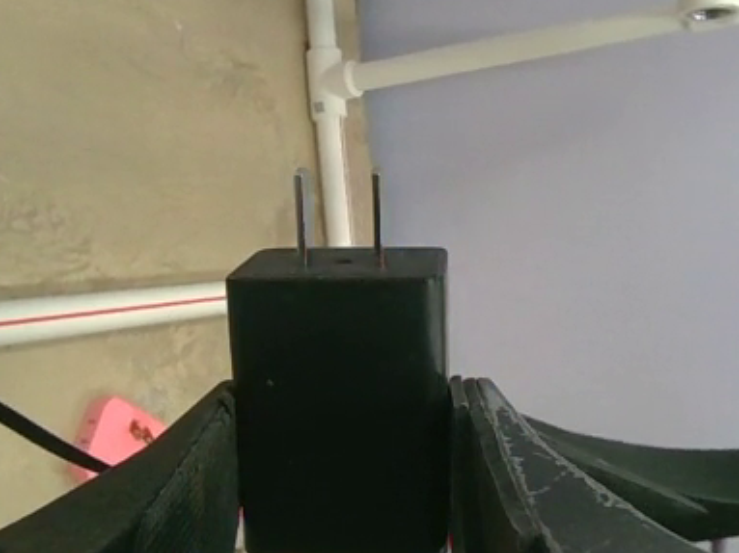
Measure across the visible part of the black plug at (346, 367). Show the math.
True span ≈ 3.2 cm
Endpoints: (234, 373), (445, 362)
Span in the image = √((445 - 234)² + (373 - 362)²) = 211 px
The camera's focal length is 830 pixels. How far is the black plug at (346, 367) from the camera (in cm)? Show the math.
Distance = focal length · true span / span in the image = 830 · 3.2 / 211 = 12.6 cm
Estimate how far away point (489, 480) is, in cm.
9.5
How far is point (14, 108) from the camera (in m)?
0.495
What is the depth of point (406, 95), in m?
0.935
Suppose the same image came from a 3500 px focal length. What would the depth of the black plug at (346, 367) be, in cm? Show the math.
Distance = focal length · true span / span in the image = 3500 · 3.2 / 211 = 53.1 cm
